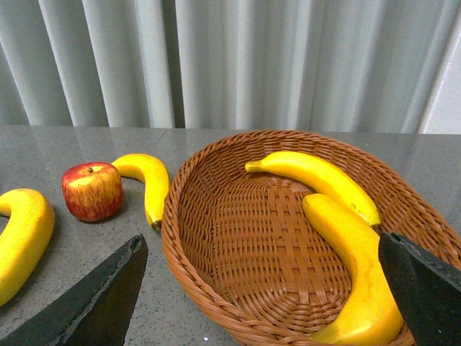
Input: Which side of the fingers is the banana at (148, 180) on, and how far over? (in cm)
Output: 12.0 centimeters to the left.
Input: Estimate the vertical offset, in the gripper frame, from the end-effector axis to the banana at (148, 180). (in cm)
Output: 12.6 centimeters down.
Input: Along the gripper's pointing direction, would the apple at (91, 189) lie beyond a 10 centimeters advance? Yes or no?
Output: Yes.
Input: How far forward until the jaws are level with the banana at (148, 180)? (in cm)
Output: 25.2 centimeters.
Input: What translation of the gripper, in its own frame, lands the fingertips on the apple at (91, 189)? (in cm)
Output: 17.2 centimeters to the left, then 11.0 centimeters down, then 20.3 centimeters forward.
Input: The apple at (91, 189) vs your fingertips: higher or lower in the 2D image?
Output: Higher.
